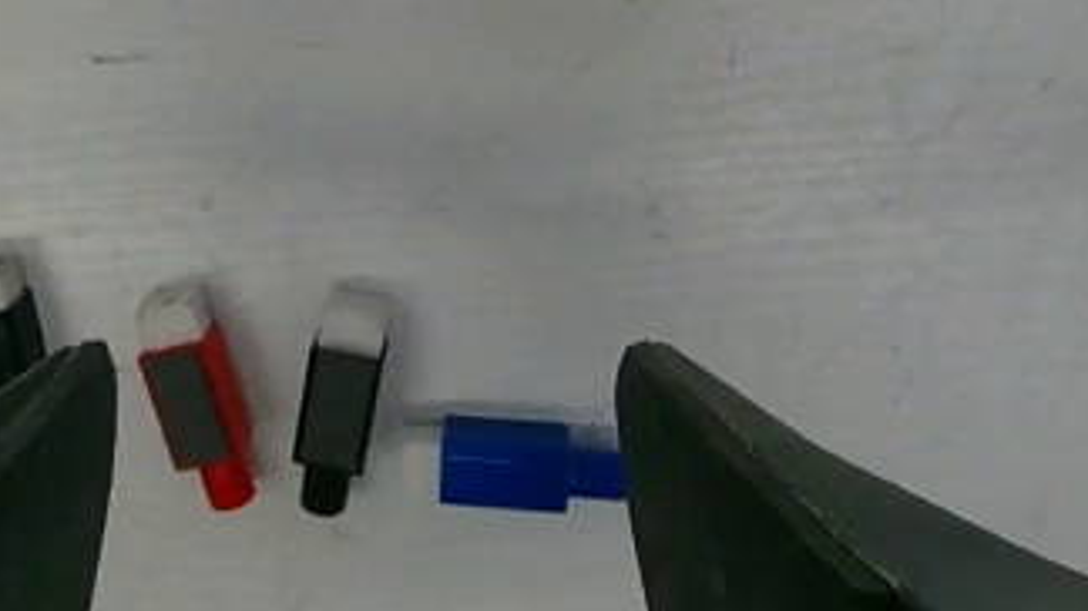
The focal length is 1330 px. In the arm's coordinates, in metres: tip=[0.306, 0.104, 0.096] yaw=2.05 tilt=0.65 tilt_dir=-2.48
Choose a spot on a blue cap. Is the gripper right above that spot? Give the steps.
Blue cap: pixel (502, 464)
Where the gripper would land: (432, 144)
Error right in the image ≈ 0.014 m
Error up in the image ≈ -0.055 m
Image right, in the arm's axes = (cos(yaw), sin(yaw)) = (cos(2.05), sin(2.05)) = (-0.461, 0.887)
Image up, in the arm's axes = (-sin(yaw), cos(yaw)) = (-0.887, -0.461)
Move = error right · image right + error up · image up = 0.014 · (-0.461, 0.887) + (-0.055) · (-0.887, -0.461) = (0.042, 0.038) m
New position = tip + move = (0.306, 0.104) + (0.042, 0.038) = (0.348, 0.142) m
Distance to move = √(0.042² + 0.038²) = 0.057 m
Lined up (within 0.02 m)? 0.057 ≥ 0.02, so no
